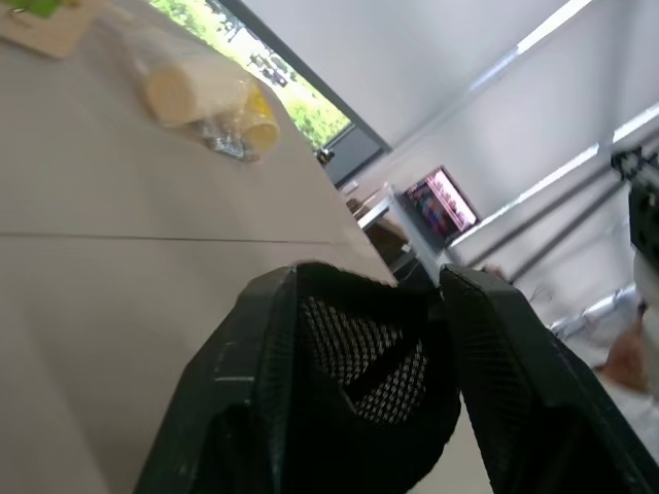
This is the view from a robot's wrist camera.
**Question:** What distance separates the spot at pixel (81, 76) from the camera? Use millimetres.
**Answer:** 313 millimetres

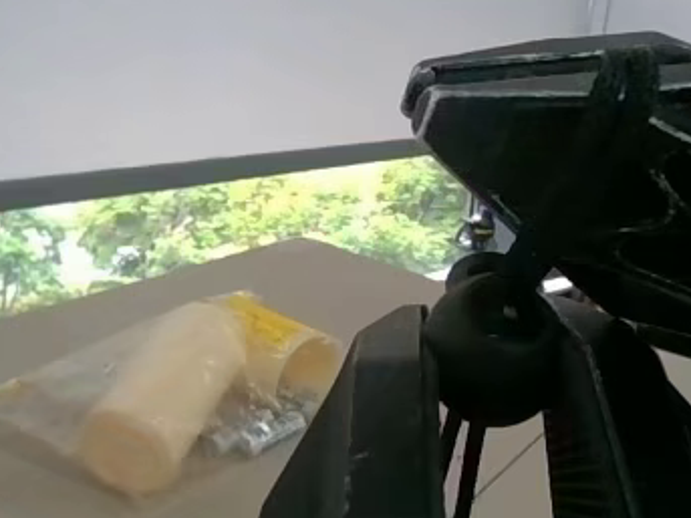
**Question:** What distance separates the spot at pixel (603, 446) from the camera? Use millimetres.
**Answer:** 66 millimetres

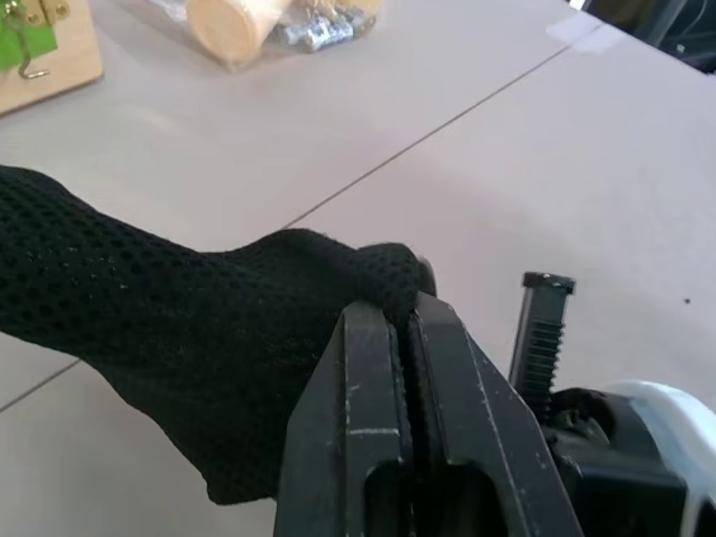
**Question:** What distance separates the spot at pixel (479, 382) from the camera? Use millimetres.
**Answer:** 69 millimetres

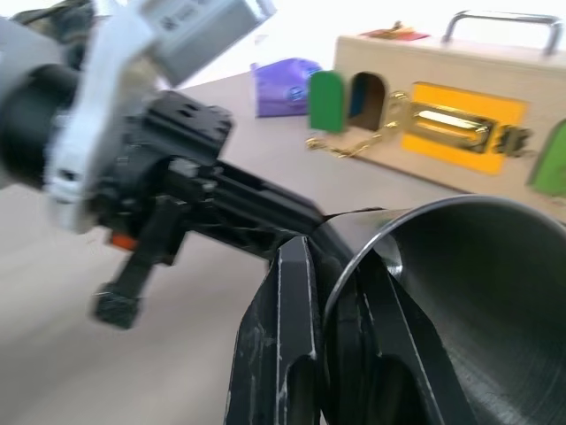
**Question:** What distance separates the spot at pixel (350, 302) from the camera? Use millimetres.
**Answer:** 69 millimetres

